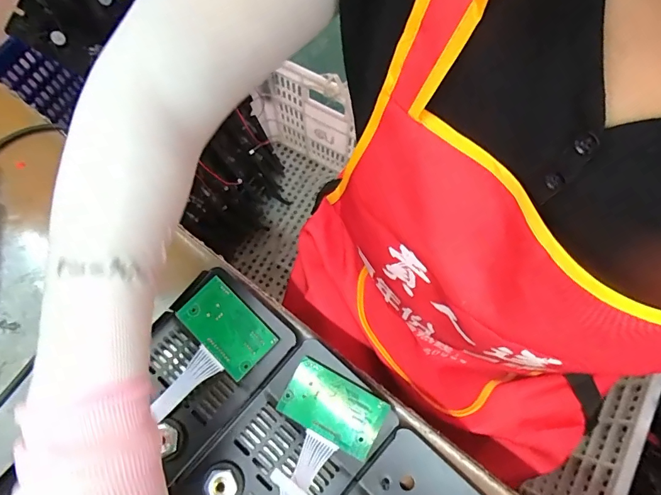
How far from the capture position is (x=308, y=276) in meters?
0.476

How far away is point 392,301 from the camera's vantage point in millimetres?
401

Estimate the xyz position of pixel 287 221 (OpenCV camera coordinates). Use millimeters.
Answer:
(-125, -76, 1222)

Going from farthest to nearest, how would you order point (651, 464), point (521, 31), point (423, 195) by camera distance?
point (651, 464)
point (423, 195)
point (521, 31)

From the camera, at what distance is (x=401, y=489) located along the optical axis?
31.0 cm

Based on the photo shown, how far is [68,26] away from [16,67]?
17.6 centimetres

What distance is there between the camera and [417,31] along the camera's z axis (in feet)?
0.682

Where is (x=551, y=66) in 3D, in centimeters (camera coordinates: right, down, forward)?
(9.6, -7.8, 18.1)

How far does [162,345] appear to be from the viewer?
0.344m

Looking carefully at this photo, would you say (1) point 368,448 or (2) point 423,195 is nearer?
(2) point 423,195

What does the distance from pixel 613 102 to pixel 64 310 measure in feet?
0.908

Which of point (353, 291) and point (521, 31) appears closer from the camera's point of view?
point (521, 31)

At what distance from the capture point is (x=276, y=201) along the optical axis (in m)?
1.233

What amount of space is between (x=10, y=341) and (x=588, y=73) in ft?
1.470

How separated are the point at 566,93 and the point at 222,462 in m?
0.322

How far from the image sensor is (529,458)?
1.482 ft

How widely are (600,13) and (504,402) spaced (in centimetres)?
37.5

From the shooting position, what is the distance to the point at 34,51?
104.6 cm

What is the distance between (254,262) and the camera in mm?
1183

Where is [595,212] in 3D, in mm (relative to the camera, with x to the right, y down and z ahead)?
(125, -17, 197)

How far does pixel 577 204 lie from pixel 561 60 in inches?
2.69

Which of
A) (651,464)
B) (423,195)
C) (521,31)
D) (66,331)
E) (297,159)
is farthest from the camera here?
(297,159)

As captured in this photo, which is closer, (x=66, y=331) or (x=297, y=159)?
(x=66, y=331)
